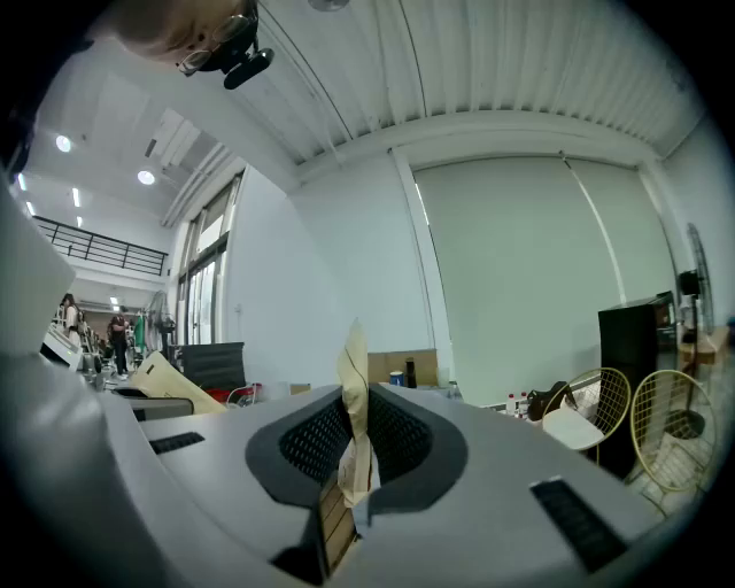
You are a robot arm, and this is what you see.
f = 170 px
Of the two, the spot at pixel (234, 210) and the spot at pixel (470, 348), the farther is the spot at pixel (234, 210).
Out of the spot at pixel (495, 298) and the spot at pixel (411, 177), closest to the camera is the spot at pixel (495, 298).
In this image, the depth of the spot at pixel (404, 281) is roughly 114.0 centimeters.
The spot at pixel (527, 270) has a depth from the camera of 98.6 centimeters.
